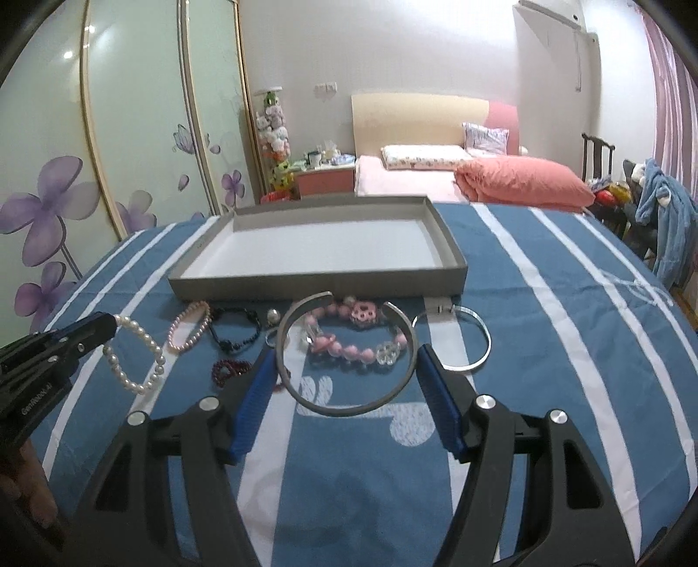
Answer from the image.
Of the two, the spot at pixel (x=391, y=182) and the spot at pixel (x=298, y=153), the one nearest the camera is the spot at pixel (x=391, y=182).
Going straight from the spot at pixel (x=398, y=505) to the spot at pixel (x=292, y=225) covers 39 centimeters.
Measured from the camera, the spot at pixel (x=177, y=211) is 119 centimeters away.
